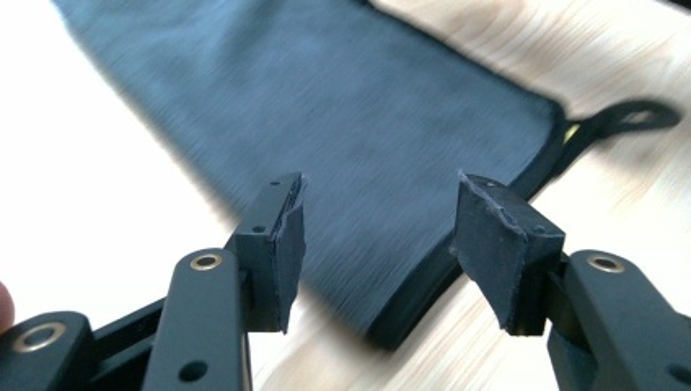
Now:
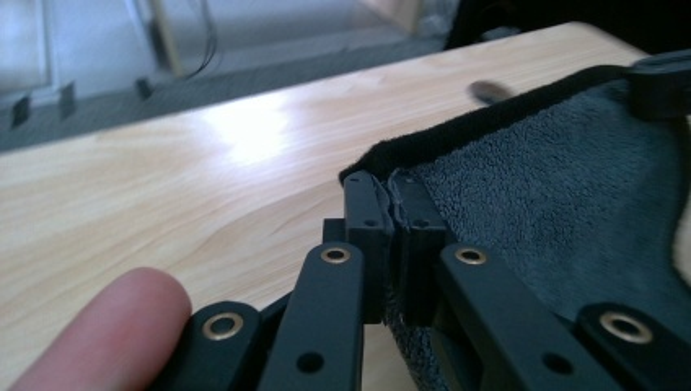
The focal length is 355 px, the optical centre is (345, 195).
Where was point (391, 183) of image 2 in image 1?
on the gripper
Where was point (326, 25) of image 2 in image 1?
out of view
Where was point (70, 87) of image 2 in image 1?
out of view
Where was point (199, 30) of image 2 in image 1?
out of view
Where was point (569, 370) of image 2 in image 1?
on the gripper
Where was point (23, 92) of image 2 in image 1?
out of view
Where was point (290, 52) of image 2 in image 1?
out of view
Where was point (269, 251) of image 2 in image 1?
out of view
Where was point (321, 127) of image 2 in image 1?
out of view
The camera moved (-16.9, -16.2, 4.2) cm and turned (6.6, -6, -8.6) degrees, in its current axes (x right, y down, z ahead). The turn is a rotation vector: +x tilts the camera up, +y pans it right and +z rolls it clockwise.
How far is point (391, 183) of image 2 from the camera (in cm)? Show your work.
In image 1: it moves with the camera, so can't triangulate
Depth ≈ 10.5 cm
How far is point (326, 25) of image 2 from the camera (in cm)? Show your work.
In image 1: out of view, so can't triangulate
Depth ≈ 142.2 cm
